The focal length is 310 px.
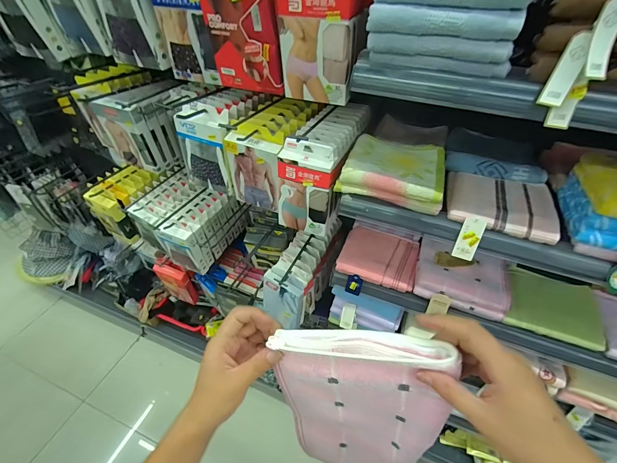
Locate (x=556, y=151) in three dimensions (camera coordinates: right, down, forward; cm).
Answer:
(57.1, -18.4, 70.1)

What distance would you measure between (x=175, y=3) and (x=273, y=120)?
273 mm

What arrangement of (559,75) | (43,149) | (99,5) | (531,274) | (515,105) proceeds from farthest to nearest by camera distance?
(43,149)
(531,274)
(99,5)
(515,105)
(559,75)

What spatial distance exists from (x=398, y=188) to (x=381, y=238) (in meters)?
0.301

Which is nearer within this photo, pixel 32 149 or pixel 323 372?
pixel 323 372

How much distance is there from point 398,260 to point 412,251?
2.36 inches

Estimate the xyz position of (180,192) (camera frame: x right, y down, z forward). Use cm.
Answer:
(-45.9, -13.9, 109.0)

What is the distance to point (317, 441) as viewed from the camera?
42.8cm

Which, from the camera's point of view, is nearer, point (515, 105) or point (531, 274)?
point (515, 105)

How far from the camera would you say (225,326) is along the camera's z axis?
1.040 ft

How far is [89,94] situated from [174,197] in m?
0.369

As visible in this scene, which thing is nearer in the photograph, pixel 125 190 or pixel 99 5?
pixel 99 5

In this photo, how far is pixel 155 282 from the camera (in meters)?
1.594

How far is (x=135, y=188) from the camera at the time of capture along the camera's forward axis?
1076mm

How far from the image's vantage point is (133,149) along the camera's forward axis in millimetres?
890

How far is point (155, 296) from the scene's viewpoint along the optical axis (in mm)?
1603

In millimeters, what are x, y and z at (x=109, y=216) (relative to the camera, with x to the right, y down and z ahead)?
(-682, -51, 1044)

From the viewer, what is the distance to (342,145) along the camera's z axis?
2.091ft

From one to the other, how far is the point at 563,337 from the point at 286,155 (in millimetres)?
710

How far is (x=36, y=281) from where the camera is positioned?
184.7cm

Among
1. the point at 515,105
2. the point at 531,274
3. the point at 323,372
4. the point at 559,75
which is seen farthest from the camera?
the point at 531,274

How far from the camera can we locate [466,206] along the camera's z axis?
571 mm

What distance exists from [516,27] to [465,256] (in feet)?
1.168
